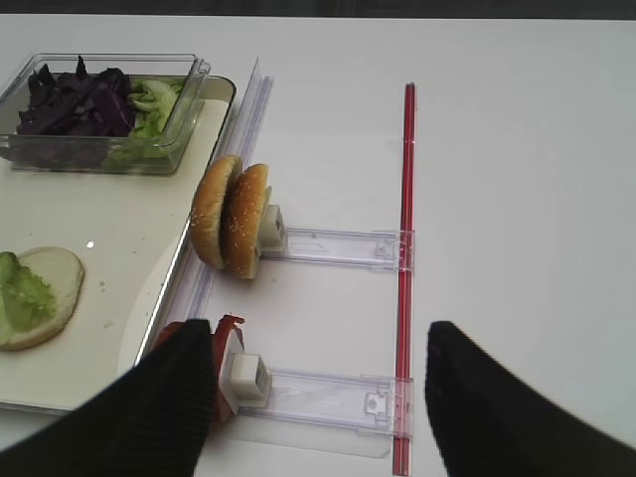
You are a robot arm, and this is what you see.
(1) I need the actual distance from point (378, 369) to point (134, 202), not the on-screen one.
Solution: approx. 27 centimeters
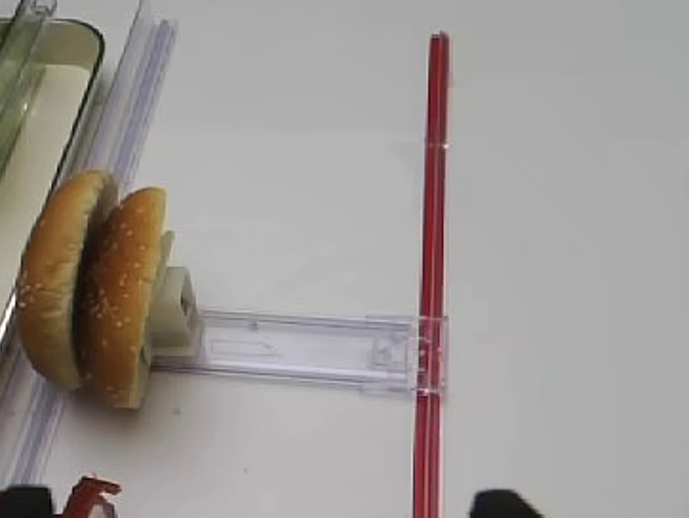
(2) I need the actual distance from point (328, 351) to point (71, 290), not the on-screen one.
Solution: approx. 12 centimeters
